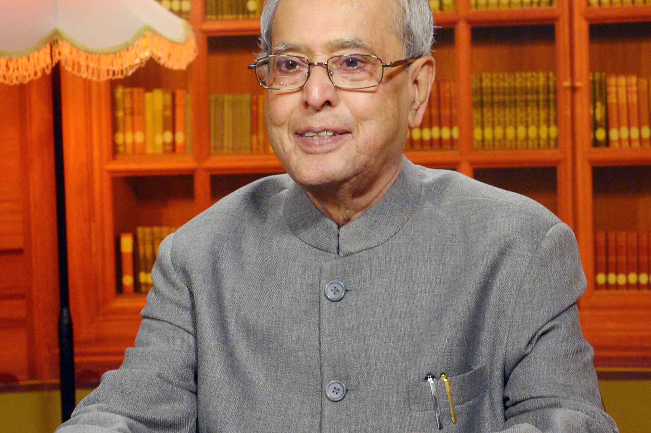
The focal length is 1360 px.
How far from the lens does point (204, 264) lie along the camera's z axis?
1.91m

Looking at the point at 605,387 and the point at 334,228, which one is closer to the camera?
the point at 334,228

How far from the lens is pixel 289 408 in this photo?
1780mm

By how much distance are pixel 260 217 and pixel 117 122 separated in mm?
2921

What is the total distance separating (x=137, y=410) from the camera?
1797 millimetres

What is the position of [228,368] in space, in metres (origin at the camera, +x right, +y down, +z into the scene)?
(-0.13, 0.21, 1.84)

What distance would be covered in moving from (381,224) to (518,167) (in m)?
2.89

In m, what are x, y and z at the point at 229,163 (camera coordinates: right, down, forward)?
(-0.33, -0.18, 4.72)

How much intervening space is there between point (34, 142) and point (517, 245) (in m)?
3.19

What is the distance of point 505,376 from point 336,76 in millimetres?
450

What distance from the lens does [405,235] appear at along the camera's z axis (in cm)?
185

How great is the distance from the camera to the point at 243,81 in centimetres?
486

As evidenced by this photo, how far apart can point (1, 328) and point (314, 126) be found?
127 inches

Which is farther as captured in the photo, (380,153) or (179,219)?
(179,219)

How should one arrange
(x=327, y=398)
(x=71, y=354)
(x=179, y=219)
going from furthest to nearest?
1. (x=179, y=219)
2. (x=71, y=354)
3. (x=327, y=398)

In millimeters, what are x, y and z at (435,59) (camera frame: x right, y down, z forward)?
(362, -514, 4441)

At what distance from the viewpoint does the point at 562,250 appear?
1.81 meters

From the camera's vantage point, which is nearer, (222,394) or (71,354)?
(222,394)

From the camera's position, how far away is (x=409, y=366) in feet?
5.80

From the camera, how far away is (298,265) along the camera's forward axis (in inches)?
73.4

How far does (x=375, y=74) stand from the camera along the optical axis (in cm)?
179

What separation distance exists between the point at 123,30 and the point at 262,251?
2034 mm

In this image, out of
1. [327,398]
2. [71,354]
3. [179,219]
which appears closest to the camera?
[327,398]
